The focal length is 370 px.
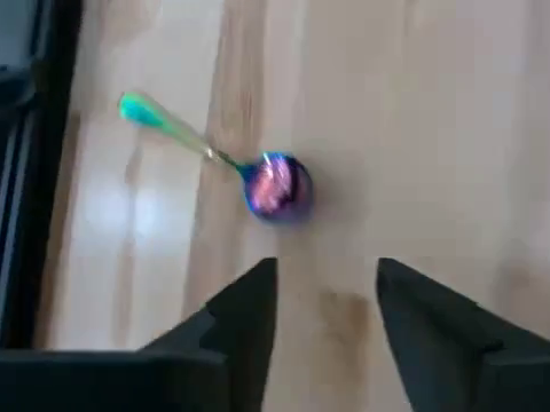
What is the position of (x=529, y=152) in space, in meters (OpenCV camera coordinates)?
(0.095, -0.020, 0.133)

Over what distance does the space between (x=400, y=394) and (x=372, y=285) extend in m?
0.044

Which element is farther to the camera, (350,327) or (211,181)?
(211,181)

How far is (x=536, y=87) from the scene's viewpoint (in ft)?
0.437

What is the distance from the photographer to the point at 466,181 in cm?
14.1

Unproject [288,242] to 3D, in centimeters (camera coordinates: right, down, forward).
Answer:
(0.6, 1.6, 16.9)

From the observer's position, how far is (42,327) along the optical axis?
230mm

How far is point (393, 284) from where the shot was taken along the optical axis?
0.089m

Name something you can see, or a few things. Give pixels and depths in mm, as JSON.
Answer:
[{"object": "green handle", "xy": [178, 131], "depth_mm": 200}]

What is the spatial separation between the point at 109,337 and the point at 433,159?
7.55 inches

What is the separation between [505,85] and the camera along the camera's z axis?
0.452 ft

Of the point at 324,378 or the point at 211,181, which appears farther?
the point at 211,181

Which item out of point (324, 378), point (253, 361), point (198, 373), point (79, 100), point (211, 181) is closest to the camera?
point (198, 373)

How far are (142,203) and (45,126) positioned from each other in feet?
0.278

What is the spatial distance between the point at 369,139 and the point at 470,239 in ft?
0.189

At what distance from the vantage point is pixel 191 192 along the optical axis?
193mm

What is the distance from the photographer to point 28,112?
0.224m

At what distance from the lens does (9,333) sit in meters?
0.225
